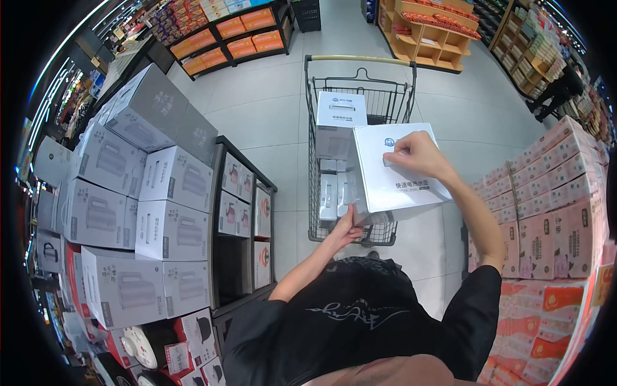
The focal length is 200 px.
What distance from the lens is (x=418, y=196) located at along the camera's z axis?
0.35 meters

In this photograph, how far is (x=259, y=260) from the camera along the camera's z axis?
1.19m

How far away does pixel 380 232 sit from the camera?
100.8cm

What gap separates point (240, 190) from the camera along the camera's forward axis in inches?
39.51

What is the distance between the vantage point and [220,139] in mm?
835

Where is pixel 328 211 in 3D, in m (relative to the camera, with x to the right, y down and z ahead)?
(0.035, 0.072, 0.845)

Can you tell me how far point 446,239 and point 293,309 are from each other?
1.56m

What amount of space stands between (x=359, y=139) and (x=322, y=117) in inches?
14.49

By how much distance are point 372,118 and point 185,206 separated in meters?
0.90

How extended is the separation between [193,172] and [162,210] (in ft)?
0.69

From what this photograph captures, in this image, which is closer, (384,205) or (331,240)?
(384,205)

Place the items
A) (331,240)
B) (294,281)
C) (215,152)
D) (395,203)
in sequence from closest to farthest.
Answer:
(395,203) → (294,281) → (331,240) → (215,152)

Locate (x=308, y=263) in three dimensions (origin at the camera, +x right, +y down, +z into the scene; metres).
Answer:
(-0.032, 0.181, 0.501)

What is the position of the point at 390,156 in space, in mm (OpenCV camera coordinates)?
(128, -68, 340)

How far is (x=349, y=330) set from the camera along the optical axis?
22.6 centimetres

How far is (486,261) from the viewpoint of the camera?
263mm

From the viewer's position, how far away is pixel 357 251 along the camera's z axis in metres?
1.44

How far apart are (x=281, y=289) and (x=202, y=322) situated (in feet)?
1.46

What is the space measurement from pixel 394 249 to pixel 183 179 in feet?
5.04

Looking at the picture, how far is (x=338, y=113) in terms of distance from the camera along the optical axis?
70.4cm

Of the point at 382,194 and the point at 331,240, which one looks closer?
the point at 382,194

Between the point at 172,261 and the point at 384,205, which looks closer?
the point at 384,205

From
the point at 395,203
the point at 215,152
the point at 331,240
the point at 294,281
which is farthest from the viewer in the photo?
the point at 215,152
